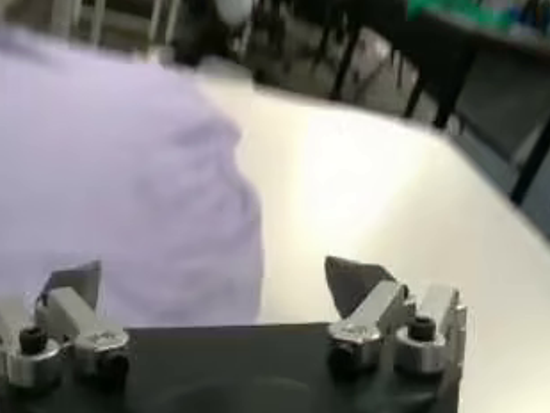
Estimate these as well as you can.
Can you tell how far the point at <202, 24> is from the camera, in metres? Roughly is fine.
Close to 2.45 metres.
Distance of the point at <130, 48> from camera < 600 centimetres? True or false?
True.
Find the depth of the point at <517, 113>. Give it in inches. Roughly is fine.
Approximately 100 inches.
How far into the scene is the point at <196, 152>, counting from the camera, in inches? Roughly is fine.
Close to 19 inches.
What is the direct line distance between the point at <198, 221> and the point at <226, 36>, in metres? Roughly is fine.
Roughly 2.17 metres.
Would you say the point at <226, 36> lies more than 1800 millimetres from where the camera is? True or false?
True.
